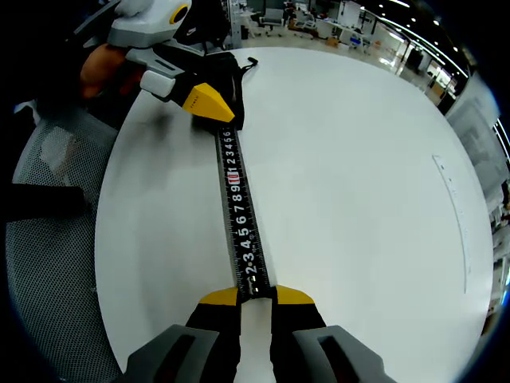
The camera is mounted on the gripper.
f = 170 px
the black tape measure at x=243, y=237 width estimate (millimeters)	22
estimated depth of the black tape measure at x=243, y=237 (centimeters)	12
